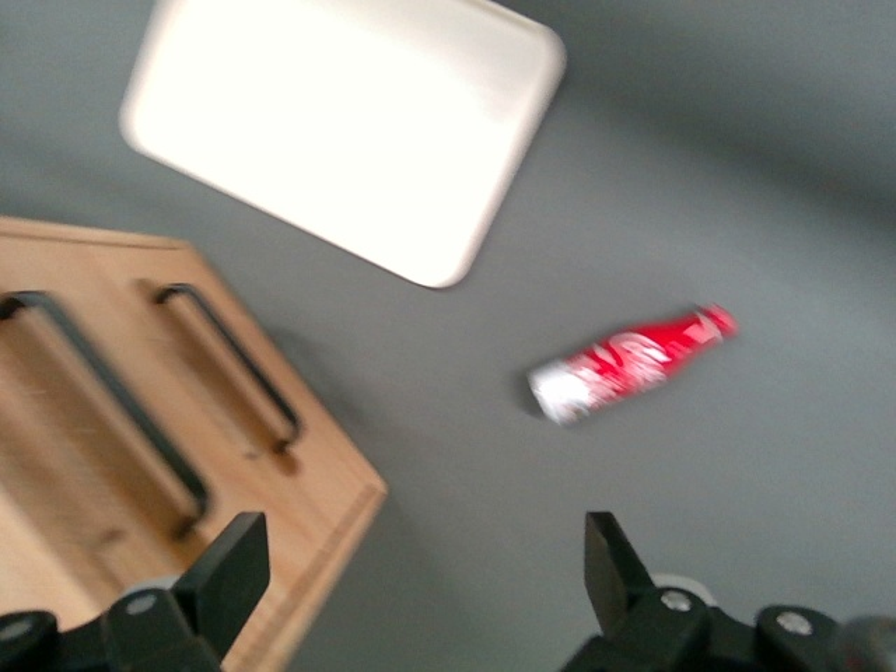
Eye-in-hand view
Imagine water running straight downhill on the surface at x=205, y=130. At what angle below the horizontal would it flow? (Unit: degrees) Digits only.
1
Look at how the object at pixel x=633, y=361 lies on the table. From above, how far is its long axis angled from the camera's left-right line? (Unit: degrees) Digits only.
24
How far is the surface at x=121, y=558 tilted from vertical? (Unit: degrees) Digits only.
2
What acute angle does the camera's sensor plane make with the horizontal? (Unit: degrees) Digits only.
9
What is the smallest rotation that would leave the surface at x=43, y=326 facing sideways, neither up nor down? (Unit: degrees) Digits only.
59
